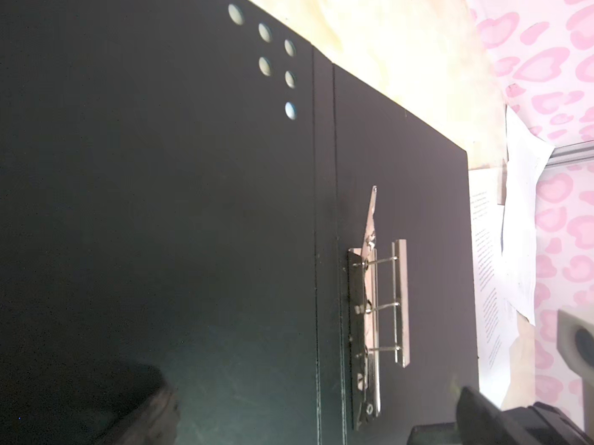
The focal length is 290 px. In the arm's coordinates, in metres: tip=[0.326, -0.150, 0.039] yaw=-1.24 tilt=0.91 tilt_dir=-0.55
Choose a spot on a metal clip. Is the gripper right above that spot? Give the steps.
Metal clip: at (362, 256)
Where the gripper would land: (249, 373)
Gap right in the picture ≈ 0.071 m
Gap up in the picture ≈ 0.046 m
Picture right, in the arm's axes = (cos(yaw), sin(yaw)) = (cos(-1.24), sin(-1.24)) = (0.325, -0.946)
Picture up, in the arm's axes = (-sin(yaw), cos(yaw)) = (0.946, 0.325)
Move = gap right * picture right + gap up * picture up = 0.071 * (0.325, -0.946) + 0.046 * (0.946, 0.325) = (0.067, -0.052) m
Goal = tip + move = (0.326, -0.150) + (0.067, -0.052) = (0.393, -0.202) m
Length of the move = sqrt(0.067^2 + (-0.052)^2) = 0.085 m
Lined up (within 0.02 m)? 0.085 >= 0.02, so no
